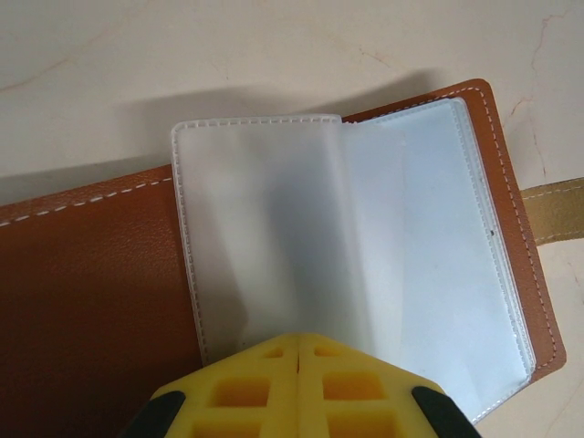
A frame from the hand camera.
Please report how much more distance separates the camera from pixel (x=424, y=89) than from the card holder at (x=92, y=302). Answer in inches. 2.3 inches
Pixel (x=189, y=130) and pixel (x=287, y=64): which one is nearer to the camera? pixel (x=189, y=130)
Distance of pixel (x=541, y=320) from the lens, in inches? 4.7 inches
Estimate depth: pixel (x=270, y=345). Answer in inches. 3.2 inches
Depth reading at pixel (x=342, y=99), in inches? 4.3 inches
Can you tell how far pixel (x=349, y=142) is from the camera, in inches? 3.8 inches
